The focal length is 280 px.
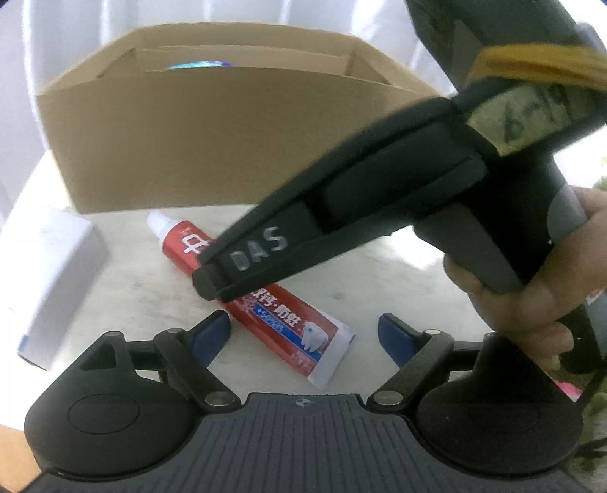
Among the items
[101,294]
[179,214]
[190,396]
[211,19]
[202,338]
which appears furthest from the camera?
[211,19]

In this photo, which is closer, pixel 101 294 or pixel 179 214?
pixel 101 294

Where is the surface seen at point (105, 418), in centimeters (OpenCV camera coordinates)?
(-4.6, 3.8, 4.4)

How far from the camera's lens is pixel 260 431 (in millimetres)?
50

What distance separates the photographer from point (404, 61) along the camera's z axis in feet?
1.587

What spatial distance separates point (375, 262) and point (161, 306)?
0.558 feet

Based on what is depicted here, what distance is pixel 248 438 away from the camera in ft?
0.157

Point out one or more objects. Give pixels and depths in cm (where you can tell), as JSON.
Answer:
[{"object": "white curtain", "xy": [76, 38]}, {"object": "tube", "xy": [266, 303], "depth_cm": 15.7}]

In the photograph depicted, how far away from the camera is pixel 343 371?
0.167 meters

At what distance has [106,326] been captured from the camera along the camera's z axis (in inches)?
5.10

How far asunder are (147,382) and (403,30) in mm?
643

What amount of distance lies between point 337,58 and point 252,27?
10.8cm

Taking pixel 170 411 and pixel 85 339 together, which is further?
pixel 85 339

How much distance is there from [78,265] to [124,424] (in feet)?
0.465

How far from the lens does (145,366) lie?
0.260ft

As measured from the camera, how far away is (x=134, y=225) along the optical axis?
0.594 ft

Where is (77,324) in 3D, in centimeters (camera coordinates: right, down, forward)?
(-13.6, 4.4, 12.2)

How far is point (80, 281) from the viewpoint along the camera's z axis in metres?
0.134
